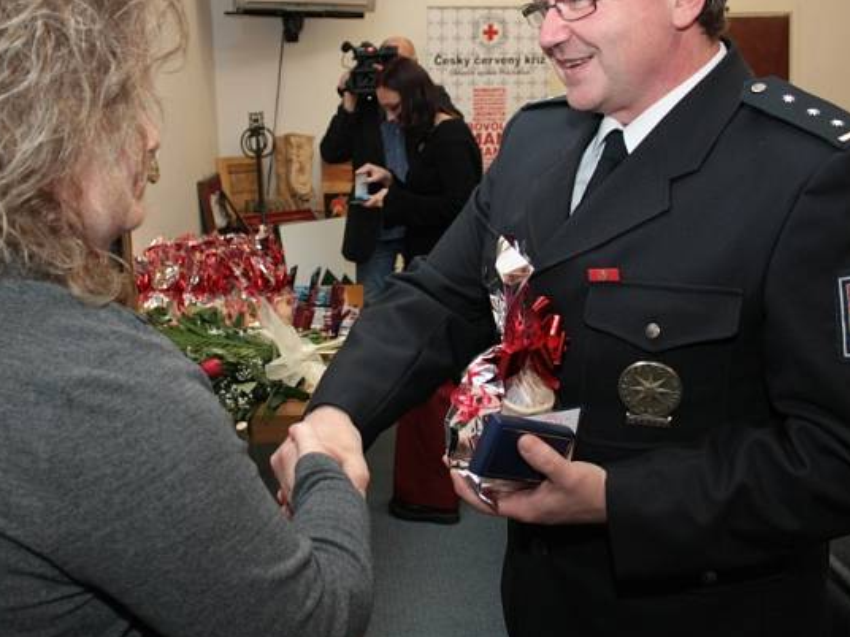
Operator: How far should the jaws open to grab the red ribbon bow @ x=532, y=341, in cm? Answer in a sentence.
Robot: The true width of the red ribbon bow @ x=532, y=341 is 10.2 cm.
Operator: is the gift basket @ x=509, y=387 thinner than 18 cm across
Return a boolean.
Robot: True
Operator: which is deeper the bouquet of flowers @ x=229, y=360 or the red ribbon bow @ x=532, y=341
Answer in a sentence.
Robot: Comparing the red ribbon bow @ x=532, y=341 and the bouquet of flowers @ x=229, y=360, the more distant object is the bouquet of flowers.
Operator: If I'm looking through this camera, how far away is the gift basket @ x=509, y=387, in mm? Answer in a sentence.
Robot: The estimated depth of the gift basket @ x=509, y=387 from the camera is 1364 mm.
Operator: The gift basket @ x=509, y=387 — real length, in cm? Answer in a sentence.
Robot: Judging from the image, the gift basket @ x=509, y=387 is about 30.0 cm long.
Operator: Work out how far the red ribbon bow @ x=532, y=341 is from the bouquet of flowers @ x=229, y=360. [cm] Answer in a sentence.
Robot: The actual distance between the red ribbon bow @ x=532, y=341 and the bouquet of flowers @ x=229, y=360 is close to 85.0 cm.
